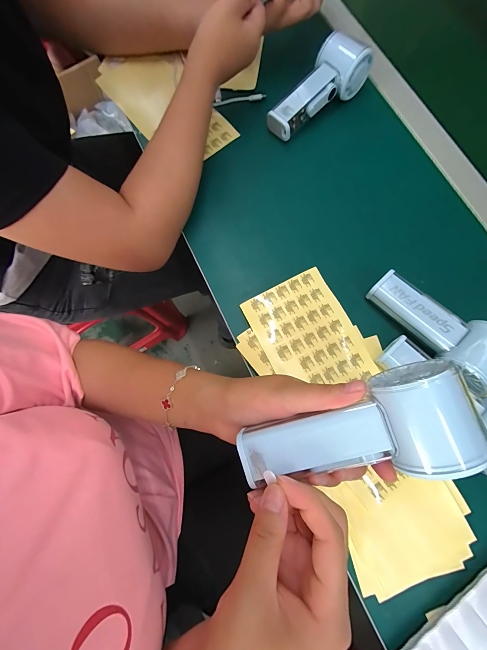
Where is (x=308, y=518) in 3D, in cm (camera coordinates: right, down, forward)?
(3.9, 11.5, 16.9)

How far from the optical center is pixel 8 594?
0.17 m

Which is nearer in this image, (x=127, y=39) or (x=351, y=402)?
(x=351, y=402)

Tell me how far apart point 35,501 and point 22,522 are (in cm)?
1.3

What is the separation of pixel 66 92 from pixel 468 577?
55.19 inches

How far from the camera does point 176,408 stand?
0.818 feet

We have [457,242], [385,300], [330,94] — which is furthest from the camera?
[457,242]

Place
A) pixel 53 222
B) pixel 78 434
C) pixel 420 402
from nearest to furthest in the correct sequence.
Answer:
pixel 420 402 → pixel 78 434 → pixel 53 222

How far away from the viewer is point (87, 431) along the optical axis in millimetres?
250

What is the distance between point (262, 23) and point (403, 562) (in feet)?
2.03

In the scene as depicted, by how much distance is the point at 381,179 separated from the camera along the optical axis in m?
0.45

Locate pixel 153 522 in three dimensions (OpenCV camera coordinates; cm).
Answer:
(-11.2, 24.7, 35.5)

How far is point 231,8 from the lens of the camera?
1.039ft

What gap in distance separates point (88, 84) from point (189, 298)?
742 mm

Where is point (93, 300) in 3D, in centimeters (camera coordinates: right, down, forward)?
(-28.4, -4.5, 53.7)

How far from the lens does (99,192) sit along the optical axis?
0.30m

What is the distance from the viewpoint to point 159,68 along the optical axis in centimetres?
44.0

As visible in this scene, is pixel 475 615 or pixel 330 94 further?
pixel 330 94

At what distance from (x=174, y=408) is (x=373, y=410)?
6.31 inches

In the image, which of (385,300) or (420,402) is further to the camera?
(385,300)

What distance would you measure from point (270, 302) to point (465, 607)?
0.34 meters

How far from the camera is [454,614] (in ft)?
0.86

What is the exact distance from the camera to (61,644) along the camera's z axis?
0.568 ft
